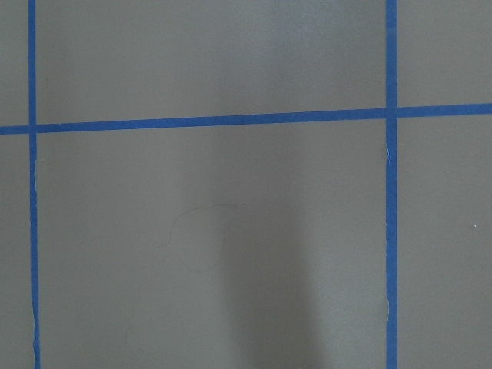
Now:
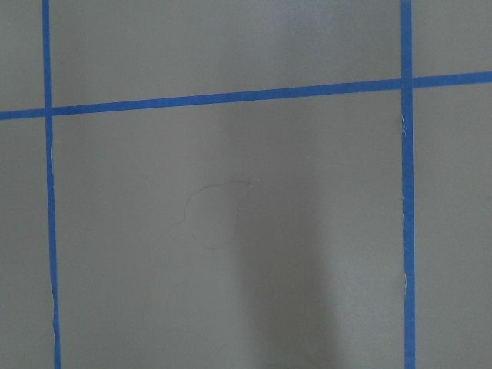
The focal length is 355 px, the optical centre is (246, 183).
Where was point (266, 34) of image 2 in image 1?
[254, 59]
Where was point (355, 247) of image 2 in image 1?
[339, 273]
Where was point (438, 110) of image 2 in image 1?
[421, 140]
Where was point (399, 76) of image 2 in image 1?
[384, 105]
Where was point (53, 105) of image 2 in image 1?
[38, 122]
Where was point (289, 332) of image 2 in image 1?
[273, 356]
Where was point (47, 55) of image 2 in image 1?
[32, 72]
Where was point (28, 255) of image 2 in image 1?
[8, 274]
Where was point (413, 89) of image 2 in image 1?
[398, 119]
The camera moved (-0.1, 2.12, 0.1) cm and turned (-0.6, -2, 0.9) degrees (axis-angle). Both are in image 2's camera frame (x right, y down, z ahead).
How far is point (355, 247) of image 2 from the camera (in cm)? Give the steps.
Same point in image 1: (339, 273)
Lens distortion: small
Without the rotation = (339, 273) rotated by (0.6, 2, -0.9) degrees = (353, 268)
Disparity in y = 268 − 247 = 21 px
Pixels from centre = 268 − 183 = 85 px
Depth = (focal length × move down − pixels from centre × move ahead) / disparity = (355 × 2.12 − 85 × 0.1) / 21 = (752.6 − 8.5) / 21 = 744.1 / 21 = 35.4 cm
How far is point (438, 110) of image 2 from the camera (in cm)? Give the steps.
Same point in image 1: (421, 140)
Lens distortion: small
Without the rotation = (421, 140) rotated by (0.6, 2, -0.9) degrees = (436, 133)
Disparity in y = 133 − 110 = 23 px
Pixels from centre = 133 − 183 = -50 px
Depth = (focal length × move down − pixels from centre × move ahead) / disparity = (355 × 2.12 − (-50) × 0.1) / 23 = (752.6 − (-5)) / 23 = 757.6 / 23 = 32.9 cm
